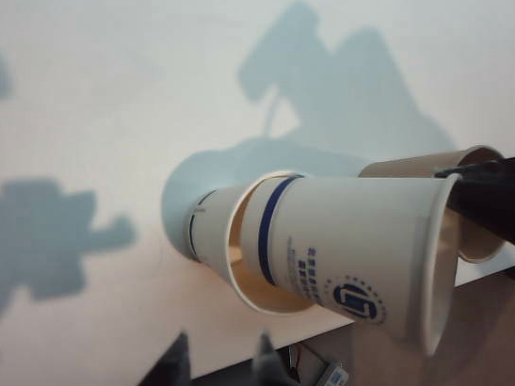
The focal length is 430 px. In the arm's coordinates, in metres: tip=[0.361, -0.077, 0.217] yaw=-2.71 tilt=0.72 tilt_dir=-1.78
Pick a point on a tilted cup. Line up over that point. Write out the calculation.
Tilted cup: pixel (351, 259)
Where the gripper would land: (106, 254)
Error right in the picture ≈ 0.064 m
Error up in the picture ≈ 0.013 m
Picture right, in the arm's axes = (cos(yaw), sin(yaw)) = (cos(-2.71), sin(-2.71)) = (-0.908, -0.418)
Picture up, in the arm's axes = (-sin(yaw), cos(yaw)) = (0.418, -0.908)
Move = error right * picture right + error up * picture up = 0.064 * (-0.908, -0.418) + 0.013 * (0.418, -0.908) = (-0.053, -0.039) m
New position = tip + move = (0.361, -0.077) + (-0.053, -0.039) = (0.308, -0.116) m
Length of the move = sqrt((-0.053)^2 + (-0.039)^2) = 0.066 m
Lined up already (within 0.02 m)? 0.066 >= 0.02, so no
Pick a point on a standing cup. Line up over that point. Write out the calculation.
Standing cup: pixel (214, 235)
Where the gripper would land: (106, 254)
Error right in the picture ≈ 0.043 m
Error up in the picture ≈ 0.015 m
Picture right, in the arm's axes = (cos(yaw), sin(yaw)) = (cos(-2.71), sin(-2.71)) = (-0.908, -0.418)
Picture up, in the arm's axes = (-sin(yaw), cos(yaw)) = (0.418, -0.908)
Move = error right * picture right + error up * picture up = 0.043 * (-0.908, -0.418) + 0.015 * (0.418, -0.908) = (-0.033, -0.032) m
New position = tip + move = (0.361, -0.077) + (-0.033, -0.032) = (0.328, -0.109) m
Length of the move = sqrt((-0.033)^2 + (-0.032)^2) = 0.046 m
Lined up already (within 0.02 m)? 0.046 >= 0.02, so no
